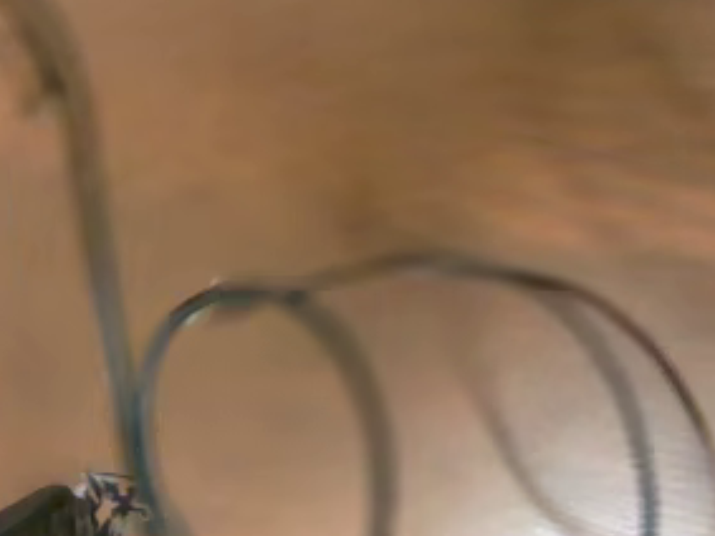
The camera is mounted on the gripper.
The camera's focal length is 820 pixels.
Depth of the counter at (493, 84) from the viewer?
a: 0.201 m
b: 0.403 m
b
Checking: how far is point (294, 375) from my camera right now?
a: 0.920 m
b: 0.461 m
b
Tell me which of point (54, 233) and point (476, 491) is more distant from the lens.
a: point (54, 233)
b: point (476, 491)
a
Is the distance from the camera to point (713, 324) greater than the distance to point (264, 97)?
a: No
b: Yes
a
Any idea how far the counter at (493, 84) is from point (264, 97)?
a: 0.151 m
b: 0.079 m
a
